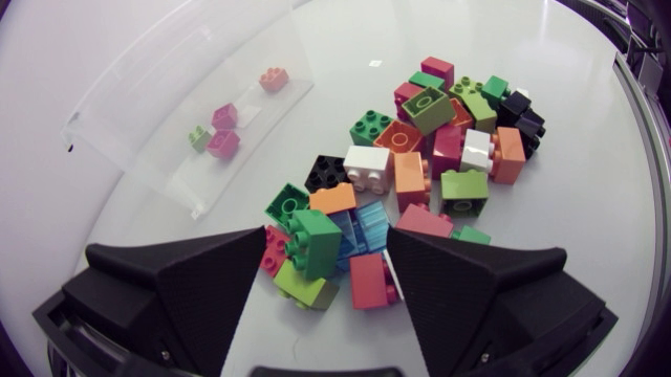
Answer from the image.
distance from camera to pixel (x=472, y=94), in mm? 170 mm
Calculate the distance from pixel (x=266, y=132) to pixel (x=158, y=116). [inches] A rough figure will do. 5 in
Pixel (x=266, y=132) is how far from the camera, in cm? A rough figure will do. 28 cm
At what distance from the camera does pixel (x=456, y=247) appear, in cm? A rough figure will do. 6 cm
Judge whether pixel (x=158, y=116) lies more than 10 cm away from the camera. Yep
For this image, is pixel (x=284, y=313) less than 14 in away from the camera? Yep
